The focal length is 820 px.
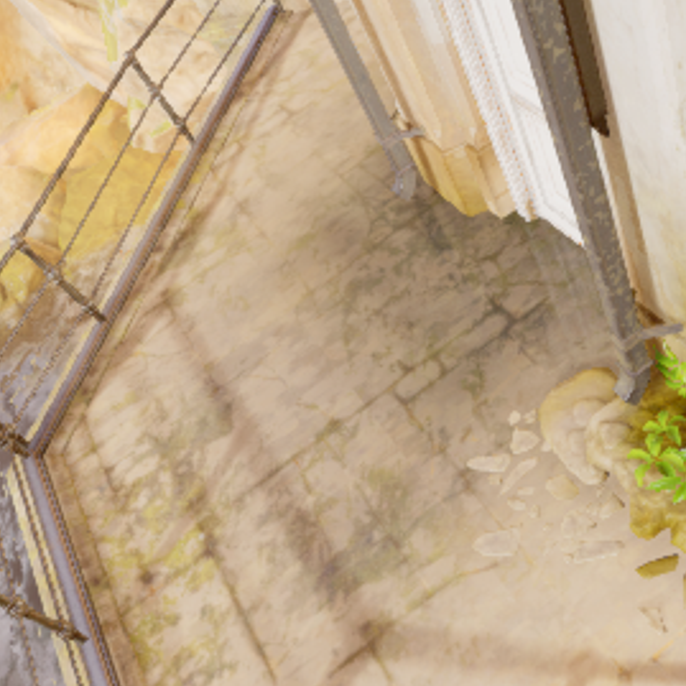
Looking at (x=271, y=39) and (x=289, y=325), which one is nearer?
(x=289, y=325)

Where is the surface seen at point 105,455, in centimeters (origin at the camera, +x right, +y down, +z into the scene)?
(-170, 89, 650)

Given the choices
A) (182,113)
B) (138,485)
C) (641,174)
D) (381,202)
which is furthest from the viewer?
(182,113)

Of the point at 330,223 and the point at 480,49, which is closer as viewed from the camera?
the point at 480,49

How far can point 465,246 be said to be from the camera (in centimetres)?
620

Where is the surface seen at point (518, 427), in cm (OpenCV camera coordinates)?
(110, 53, 491)

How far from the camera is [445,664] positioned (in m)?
4.13

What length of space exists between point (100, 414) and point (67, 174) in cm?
2052

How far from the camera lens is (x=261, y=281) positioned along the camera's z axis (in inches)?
277

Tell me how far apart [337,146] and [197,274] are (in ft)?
5.58

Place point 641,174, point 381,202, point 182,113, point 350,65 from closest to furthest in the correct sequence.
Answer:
1. point 641,174
2. point 350,65
3. point 381,202
4. point 182,113

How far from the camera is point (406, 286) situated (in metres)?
6.20

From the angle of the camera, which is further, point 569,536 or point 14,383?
point 14,383

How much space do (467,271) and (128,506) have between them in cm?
292

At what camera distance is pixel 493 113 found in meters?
5.48

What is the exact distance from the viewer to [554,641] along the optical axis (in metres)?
3.92

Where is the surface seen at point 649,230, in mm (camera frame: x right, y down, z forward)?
(1437, -518, 3723)

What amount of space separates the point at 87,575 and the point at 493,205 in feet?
12.6

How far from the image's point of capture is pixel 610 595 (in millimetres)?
3932

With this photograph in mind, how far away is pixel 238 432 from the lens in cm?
601

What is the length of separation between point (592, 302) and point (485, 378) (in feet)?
2.88

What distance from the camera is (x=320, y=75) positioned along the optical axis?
346 inches

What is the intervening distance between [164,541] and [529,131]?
3.61 meters
